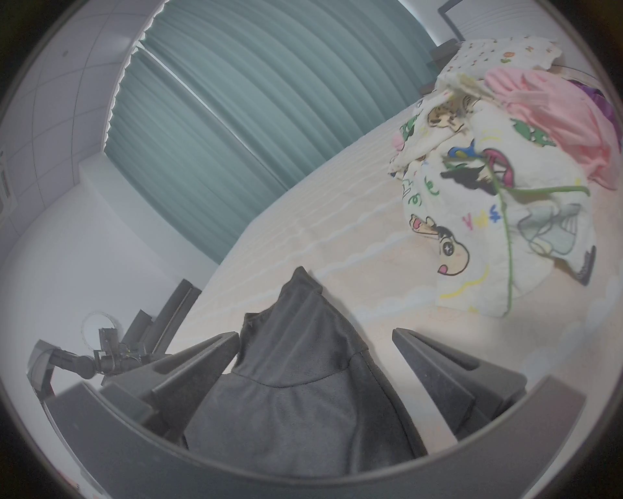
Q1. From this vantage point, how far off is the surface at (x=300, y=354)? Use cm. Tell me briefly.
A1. That's 13.9cm.

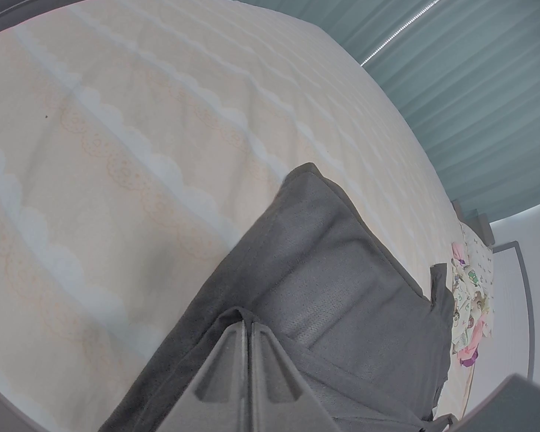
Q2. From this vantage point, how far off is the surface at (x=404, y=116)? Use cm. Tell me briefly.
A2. That's 119.5cm.

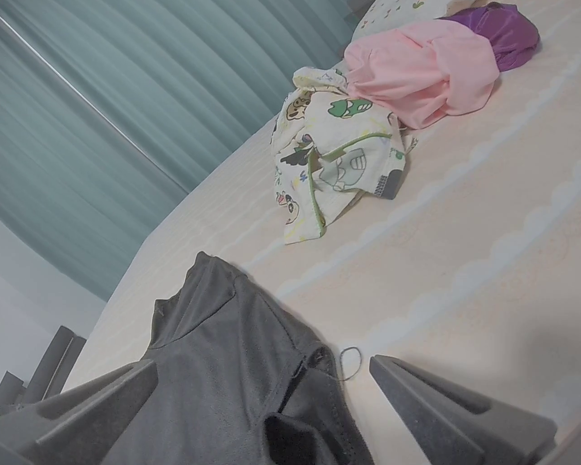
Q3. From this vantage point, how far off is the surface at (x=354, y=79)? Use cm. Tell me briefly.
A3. That's 22.5cm.

